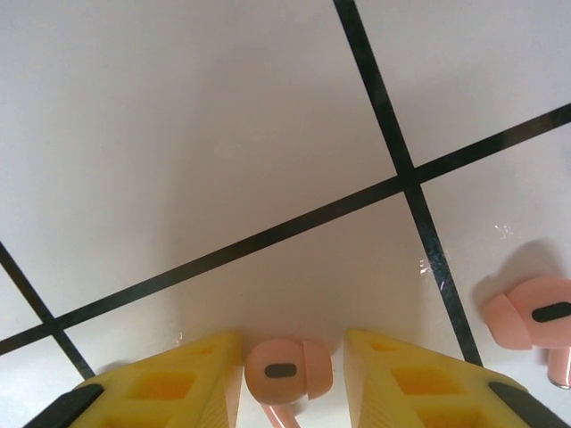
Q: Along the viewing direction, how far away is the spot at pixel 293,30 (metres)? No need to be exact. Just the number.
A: 0.07
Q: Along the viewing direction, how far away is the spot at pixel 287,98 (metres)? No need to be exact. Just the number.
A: 0.08
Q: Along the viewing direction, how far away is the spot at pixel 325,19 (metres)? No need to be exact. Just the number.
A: 0.07
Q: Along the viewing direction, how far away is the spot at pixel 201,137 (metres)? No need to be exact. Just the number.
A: 0.08
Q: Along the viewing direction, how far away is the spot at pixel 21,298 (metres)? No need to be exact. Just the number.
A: 0.09
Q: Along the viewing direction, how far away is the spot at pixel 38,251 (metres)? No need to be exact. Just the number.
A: 0.09
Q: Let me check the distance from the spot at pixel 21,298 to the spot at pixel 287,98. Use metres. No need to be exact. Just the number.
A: 0.09
